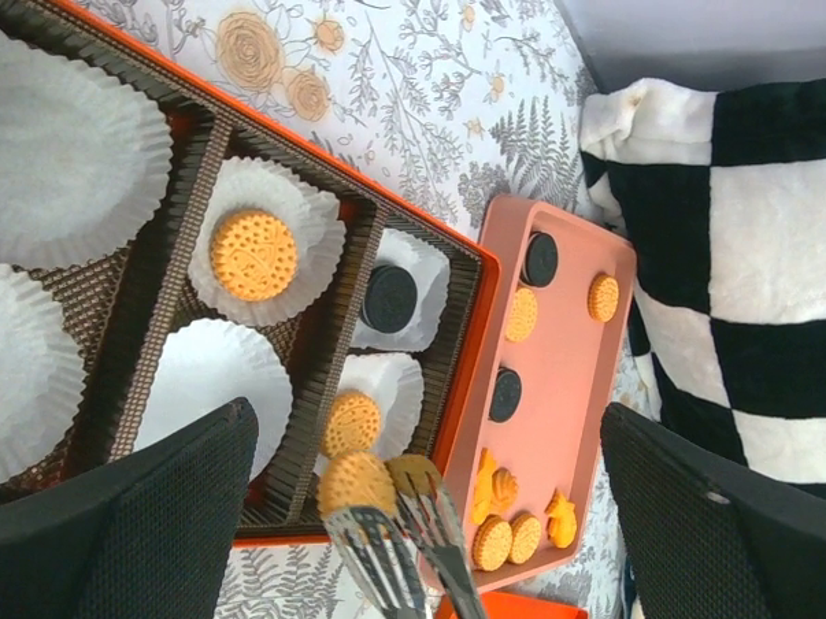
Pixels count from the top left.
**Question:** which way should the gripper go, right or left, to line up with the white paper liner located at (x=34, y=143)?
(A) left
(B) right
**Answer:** (A)

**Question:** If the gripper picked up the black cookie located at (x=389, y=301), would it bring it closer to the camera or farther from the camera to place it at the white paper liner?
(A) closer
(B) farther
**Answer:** (A)

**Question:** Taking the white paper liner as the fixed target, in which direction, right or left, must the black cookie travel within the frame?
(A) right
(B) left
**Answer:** (B)

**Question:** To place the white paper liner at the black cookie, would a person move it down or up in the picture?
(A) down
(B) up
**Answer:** (A)

